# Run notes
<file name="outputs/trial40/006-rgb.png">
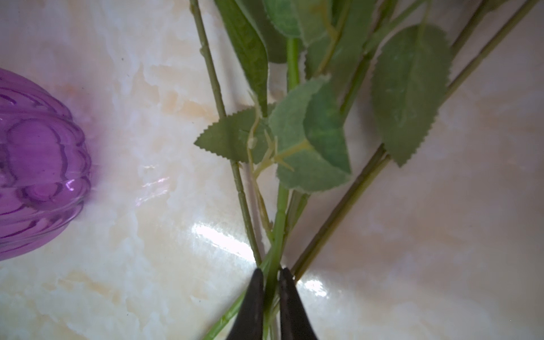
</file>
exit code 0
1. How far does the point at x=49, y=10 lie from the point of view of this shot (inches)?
4.9
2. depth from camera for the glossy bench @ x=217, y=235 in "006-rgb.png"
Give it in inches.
4.7
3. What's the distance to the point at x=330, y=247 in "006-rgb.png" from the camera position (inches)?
4.2
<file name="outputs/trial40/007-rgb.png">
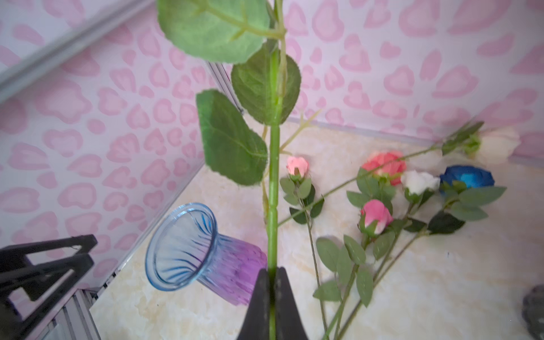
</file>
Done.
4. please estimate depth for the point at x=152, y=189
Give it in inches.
24.6
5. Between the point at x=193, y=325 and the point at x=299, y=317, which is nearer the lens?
point at x=299, y=317
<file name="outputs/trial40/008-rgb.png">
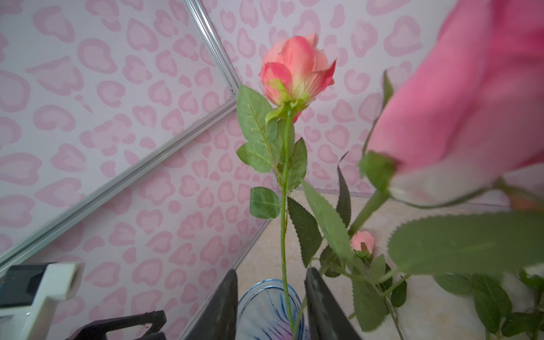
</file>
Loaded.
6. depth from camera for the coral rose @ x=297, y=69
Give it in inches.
7.1
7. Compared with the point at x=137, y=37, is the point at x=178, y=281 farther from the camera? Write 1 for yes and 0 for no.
1
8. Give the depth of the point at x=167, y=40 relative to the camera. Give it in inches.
21.0
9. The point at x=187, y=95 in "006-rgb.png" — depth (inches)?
4.5
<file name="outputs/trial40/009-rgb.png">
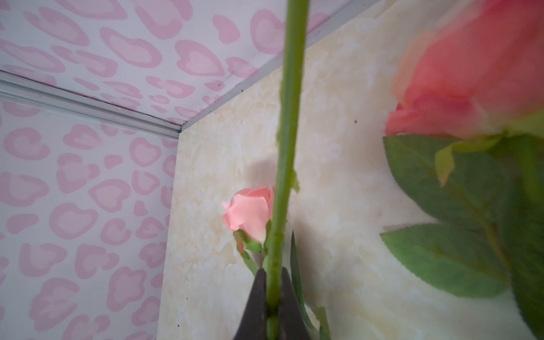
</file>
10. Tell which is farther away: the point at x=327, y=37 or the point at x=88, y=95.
point at x=88, y=95
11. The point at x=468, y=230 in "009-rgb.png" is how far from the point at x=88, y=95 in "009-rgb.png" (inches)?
23.7
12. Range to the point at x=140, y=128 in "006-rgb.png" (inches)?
4.8
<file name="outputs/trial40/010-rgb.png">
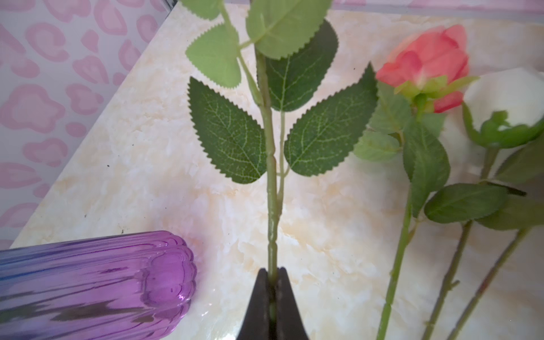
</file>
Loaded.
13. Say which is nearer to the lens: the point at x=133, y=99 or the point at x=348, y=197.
point at x=348, y=197
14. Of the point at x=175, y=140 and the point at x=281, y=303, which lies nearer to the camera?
point at x=281, y=303
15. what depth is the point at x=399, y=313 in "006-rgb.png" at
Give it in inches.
4.1
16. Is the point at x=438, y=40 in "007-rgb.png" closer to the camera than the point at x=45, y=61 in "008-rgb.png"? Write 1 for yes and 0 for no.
1
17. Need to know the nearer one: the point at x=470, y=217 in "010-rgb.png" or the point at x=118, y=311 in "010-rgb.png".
point at x=470, y=217 in "010-rgb.png"
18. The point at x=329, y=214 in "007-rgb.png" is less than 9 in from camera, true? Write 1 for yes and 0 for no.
0
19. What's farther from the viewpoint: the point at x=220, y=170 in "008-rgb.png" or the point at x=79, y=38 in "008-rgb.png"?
point at x=220, y=170 in "008-rgb.png"
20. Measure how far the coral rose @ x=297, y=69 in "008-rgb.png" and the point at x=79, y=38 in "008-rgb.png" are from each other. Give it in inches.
21.3
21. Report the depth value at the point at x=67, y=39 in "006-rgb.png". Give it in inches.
4.9
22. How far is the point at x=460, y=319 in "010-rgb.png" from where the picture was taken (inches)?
5.8
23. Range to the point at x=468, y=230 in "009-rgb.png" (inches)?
3.9
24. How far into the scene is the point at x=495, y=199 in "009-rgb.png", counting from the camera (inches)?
3.5
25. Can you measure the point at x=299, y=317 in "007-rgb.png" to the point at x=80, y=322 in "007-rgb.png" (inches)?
27.5
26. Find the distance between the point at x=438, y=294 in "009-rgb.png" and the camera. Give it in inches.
4.2
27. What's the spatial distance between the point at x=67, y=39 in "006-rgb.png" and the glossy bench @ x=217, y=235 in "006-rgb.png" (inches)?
6.1
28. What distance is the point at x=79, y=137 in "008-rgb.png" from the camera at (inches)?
16.7
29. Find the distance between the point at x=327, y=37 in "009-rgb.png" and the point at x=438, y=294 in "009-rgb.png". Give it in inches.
8.1
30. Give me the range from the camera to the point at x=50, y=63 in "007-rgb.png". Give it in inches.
14.4
